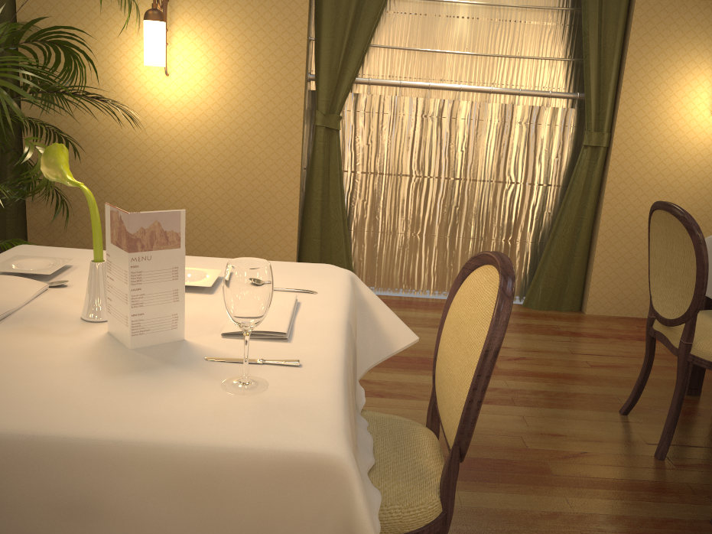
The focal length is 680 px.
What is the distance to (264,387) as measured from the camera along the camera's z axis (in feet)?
3.99

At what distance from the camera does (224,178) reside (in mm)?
4062

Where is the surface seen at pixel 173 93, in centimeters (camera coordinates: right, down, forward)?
(-106, -101, 393)

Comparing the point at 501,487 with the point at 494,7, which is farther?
the point at 494,7

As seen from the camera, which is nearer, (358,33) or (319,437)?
(319,437)

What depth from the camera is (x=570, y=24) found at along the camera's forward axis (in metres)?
4.06

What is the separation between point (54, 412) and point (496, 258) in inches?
35.8

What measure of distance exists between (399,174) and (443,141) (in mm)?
336

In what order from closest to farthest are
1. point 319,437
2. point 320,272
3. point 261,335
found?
point 319,437, point 261,335, point 320,272

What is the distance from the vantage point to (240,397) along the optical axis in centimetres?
117

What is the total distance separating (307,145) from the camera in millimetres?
4192

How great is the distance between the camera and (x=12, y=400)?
1.11 meters

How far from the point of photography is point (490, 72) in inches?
163

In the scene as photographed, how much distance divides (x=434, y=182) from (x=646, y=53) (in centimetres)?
142

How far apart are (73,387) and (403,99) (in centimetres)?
330

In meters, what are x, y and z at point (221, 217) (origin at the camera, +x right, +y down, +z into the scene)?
(-0.82, -0.30, 4.12)

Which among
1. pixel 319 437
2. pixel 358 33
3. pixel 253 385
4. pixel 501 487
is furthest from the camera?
pixel 358 33

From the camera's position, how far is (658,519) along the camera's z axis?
221 cm

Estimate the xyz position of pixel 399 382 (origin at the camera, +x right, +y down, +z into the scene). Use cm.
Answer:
(20, 53, 309)

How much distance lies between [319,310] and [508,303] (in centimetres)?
51

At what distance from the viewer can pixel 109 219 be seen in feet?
4.42

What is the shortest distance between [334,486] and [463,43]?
356cm

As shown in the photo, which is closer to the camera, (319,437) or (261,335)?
(319,437)
